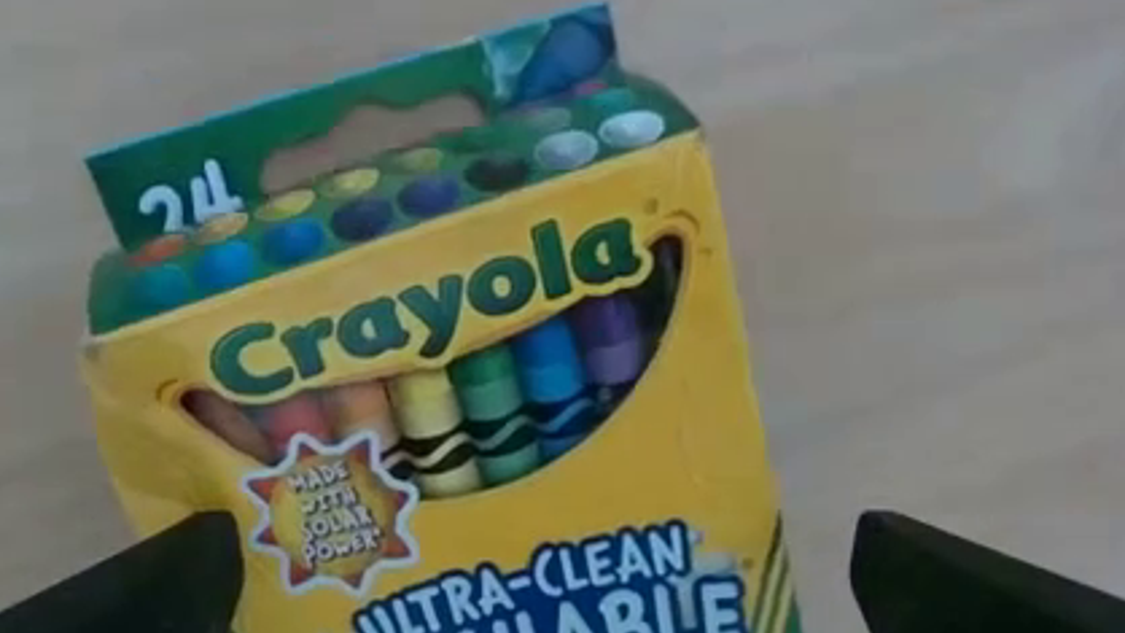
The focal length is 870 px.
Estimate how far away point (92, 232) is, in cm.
11.2
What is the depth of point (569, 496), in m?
0.101
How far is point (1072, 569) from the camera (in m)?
0.161
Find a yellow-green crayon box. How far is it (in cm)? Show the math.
Position in the image: (418, 359)
Opposite edges: (243, 528), (757, 411)
Size in pixels = sqrt((757 - 243)**2 + (528 - 411)**2) = 527 px
True size ~ 6.2 cm
Distance = focal length * true size / size in pixels = 870 * 6.2 / 527 = 10.2 cm
